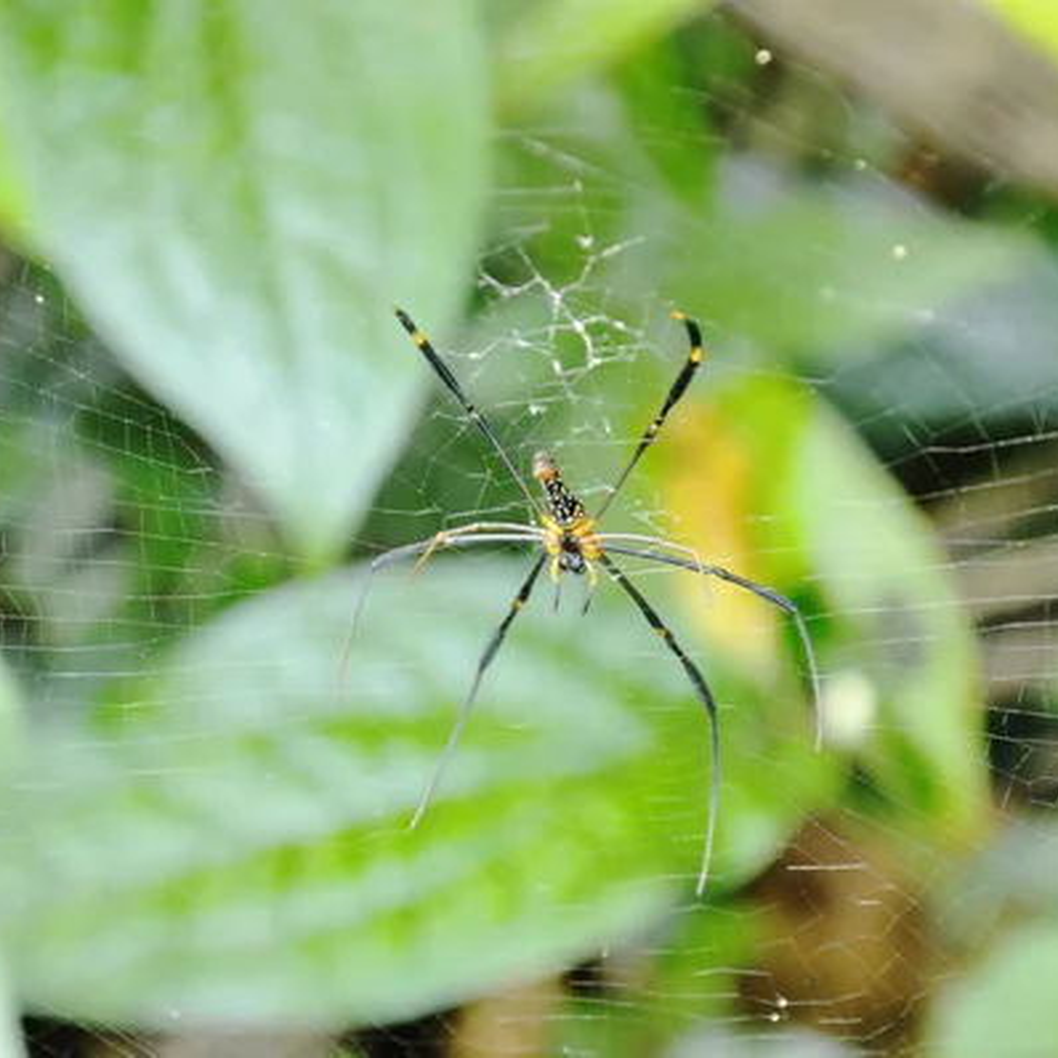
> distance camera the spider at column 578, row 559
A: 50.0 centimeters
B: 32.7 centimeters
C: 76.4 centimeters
A
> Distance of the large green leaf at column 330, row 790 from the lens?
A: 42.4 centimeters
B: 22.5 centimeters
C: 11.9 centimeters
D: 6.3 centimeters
A
